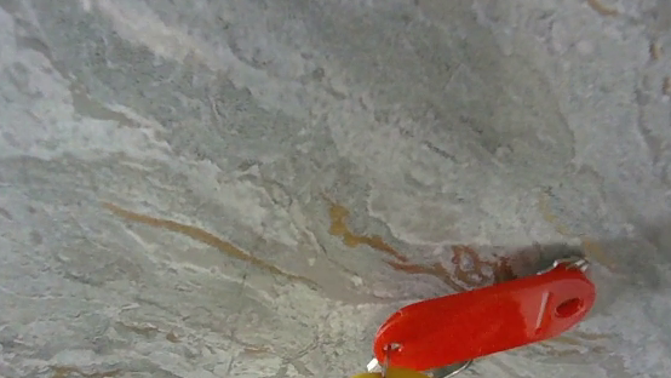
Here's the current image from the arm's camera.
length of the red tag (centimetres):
4.9
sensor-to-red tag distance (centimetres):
10.2
